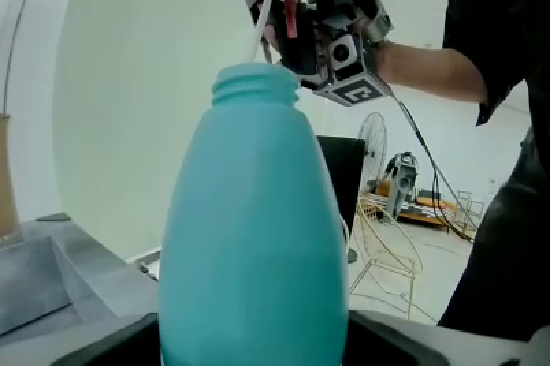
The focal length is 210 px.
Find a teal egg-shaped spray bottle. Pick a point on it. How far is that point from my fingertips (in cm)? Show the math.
Where the fingertips would meet: at (269, 305), depth ≈ 11.0 cm
Teal egg-shaped spray bottle: at (256, 273), depth ≈ 6.5 cm
Ahead = object depth − fingertip depth = 6.5 − 11.0 = -4.5 cm
Right of the fingertips ≈ -0.8 cm
Down from the fingertips ≈ -3.3 cm
Straight-line distance = √(ahead² + right² + down²) = √((-4.5)² + (-0.8)² + (-3.3)²) = 5.6 cm
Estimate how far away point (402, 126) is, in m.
2.48
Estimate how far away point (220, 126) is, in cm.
7.5
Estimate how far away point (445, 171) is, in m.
2.36
